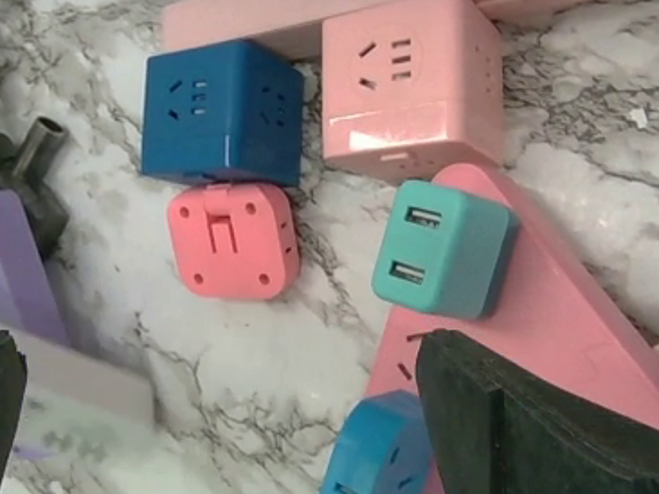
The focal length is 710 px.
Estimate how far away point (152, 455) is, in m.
0.41
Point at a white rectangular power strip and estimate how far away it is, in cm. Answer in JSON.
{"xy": [89, 408], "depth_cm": 36.2}
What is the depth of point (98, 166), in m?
0.45
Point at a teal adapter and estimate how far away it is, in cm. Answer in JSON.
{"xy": [449, 240], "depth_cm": 21.3}
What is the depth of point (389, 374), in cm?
27.0
